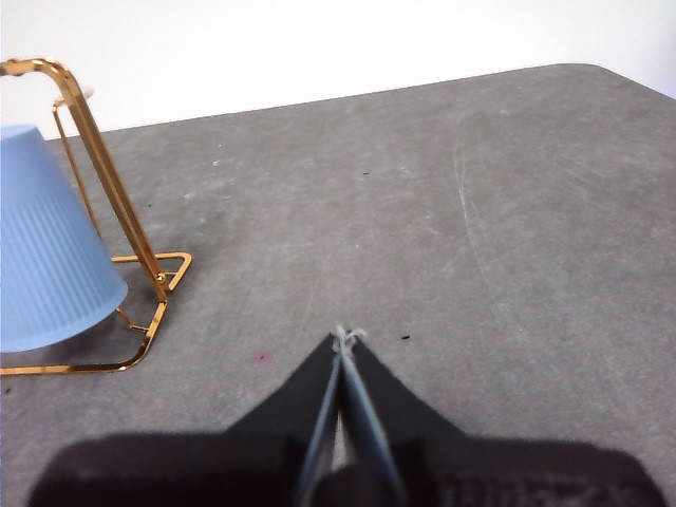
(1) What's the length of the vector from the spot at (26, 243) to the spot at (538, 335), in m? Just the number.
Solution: 0.285
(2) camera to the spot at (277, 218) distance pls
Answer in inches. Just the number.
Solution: 17.3
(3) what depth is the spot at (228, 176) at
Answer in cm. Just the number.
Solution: 52.7
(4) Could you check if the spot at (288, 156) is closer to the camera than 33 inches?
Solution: Yes
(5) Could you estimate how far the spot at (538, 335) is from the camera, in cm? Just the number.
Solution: 28.3
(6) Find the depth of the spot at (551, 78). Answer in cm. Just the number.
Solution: 68.6
